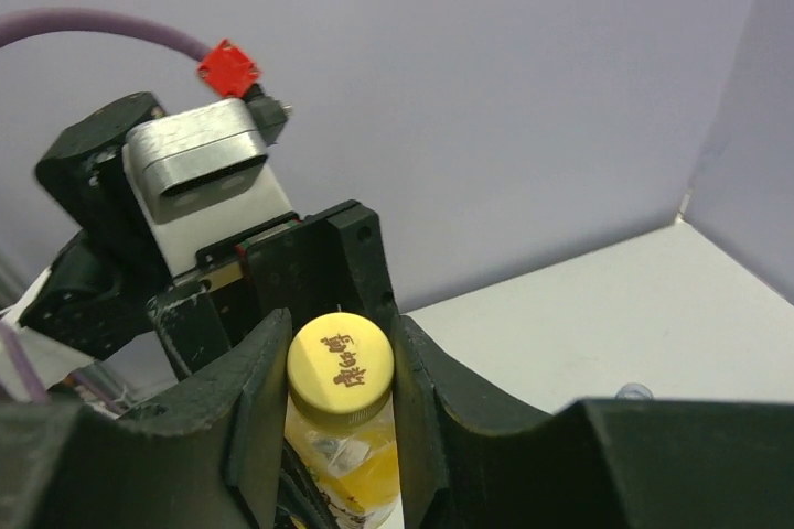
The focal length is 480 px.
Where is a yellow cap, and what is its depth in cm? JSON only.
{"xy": [339, 363], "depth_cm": 12.5}
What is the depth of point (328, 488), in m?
0.182
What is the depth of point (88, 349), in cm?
30.7
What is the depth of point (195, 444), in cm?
5.5
